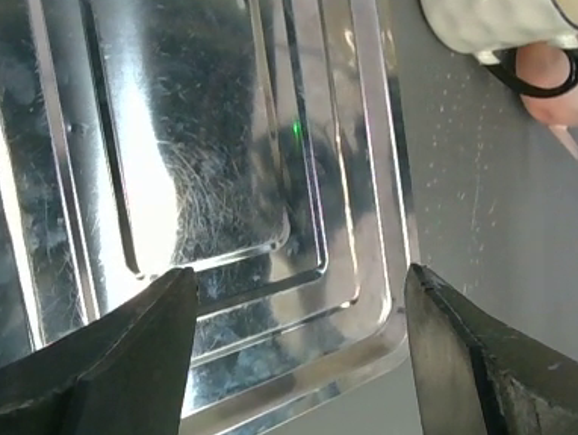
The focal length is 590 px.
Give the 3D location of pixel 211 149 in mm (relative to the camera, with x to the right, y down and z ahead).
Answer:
(-37, -33, 284)

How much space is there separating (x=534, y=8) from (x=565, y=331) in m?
0.278

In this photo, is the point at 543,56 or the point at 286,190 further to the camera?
the point at 543,56

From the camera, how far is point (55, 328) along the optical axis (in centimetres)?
24.2

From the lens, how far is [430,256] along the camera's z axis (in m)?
0.381

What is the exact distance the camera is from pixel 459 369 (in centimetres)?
9.9

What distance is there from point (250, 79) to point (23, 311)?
15.0cm

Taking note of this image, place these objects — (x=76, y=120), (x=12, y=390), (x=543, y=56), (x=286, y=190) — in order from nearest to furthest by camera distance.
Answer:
(x=12, y=390) < (x=76, y=120) < (x=286, y=190) < (x=543, y=56)

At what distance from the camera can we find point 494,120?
1.377 ft

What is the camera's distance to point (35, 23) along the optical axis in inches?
9.26

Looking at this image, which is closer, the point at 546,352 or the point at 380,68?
the point at 546,352

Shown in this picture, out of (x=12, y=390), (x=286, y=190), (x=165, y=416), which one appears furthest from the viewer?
(x=286, y=190)

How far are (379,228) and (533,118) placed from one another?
0.186 metres

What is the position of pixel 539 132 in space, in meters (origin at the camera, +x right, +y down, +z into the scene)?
(0.195, -0.066, 0.455)

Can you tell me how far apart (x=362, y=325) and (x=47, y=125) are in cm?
20.2

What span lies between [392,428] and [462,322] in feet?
0.925

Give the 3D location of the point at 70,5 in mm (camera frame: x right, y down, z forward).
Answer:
(-91, -88, 243)

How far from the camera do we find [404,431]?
368 mm

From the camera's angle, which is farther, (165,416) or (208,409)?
(208,409)

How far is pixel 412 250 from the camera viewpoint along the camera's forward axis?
356mm

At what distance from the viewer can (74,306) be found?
24.7cm

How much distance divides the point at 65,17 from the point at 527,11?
0.784 ft

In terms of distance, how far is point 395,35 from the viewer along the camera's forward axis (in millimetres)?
359
